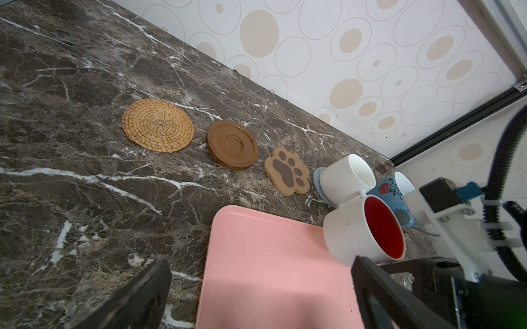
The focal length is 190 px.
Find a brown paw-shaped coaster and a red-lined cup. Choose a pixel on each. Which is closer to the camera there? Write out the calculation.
Brown paw-shaped coaster: at (288, 173), depth ≈ 41.1 cm
Red-lined cup: at (363, 231), depth ≈ 24.0 cm
Compare the depths: 24.0 < 41.1
Closer: red-lined cup
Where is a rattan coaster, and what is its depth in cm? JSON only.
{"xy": [156, 124], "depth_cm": 30.8}
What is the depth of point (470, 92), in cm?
60.4
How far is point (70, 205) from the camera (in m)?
0.208
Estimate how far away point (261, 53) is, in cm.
53.0
